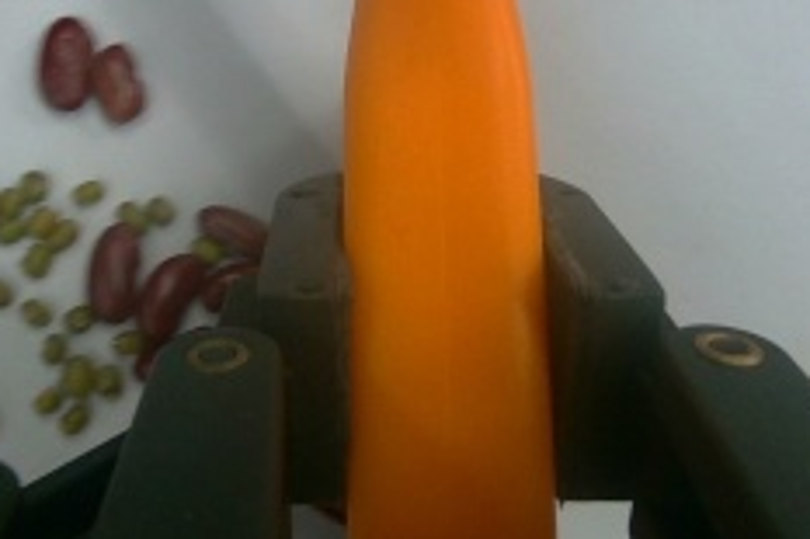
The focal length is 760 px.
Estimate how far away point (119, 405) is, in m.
0.124
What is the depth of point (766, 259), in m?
0.170
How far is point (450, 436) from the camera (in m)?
0.067
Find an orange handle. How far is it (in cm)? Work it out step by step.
Pixel: (450, 481)
Endpoints: (347, 250), (539, 244)
Apparent size = sqrt((539 - 347)^2 + (250 - 244)^2) = 192 px
Real size: about 1.8 cm
Distance = focal length * real size / apparent size = 760 * 1.8 / 192 = 7.1 cm
